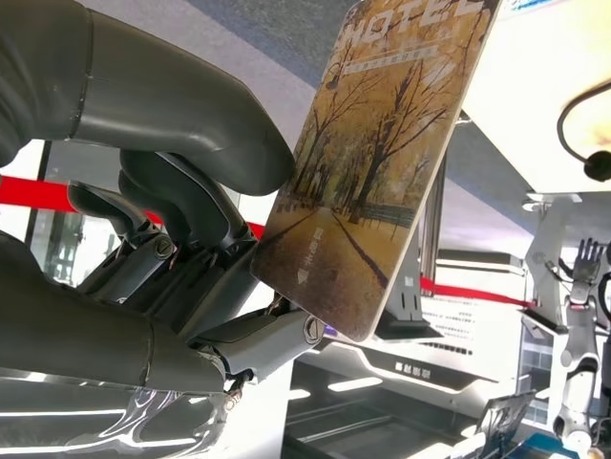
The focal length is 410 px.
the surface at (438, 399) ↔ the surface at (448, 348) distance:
89.5 cm
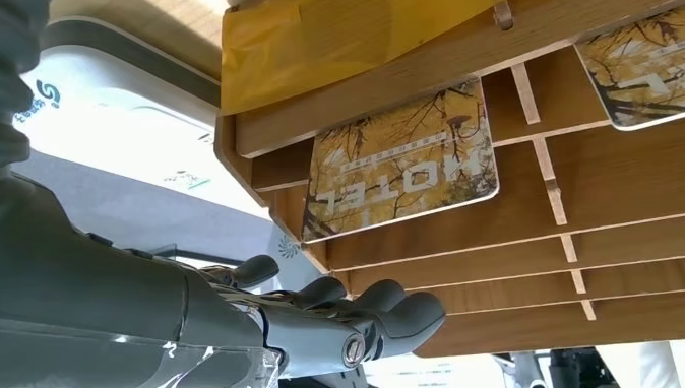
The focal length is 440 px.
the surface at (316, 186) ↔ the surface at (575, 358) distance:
201.6 cm
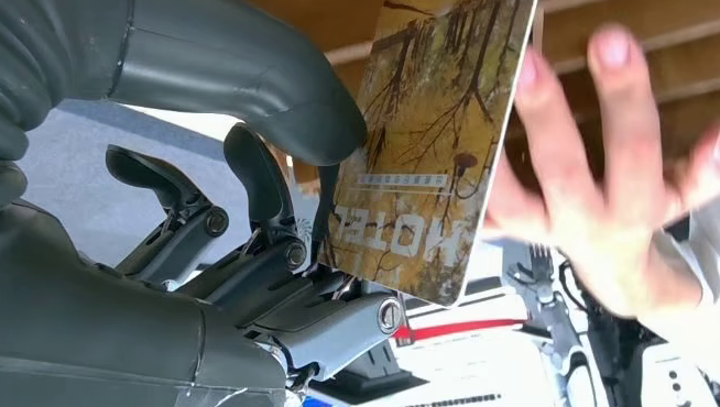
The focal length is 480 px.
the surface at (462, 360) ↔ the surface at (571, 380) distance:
621.1 cm
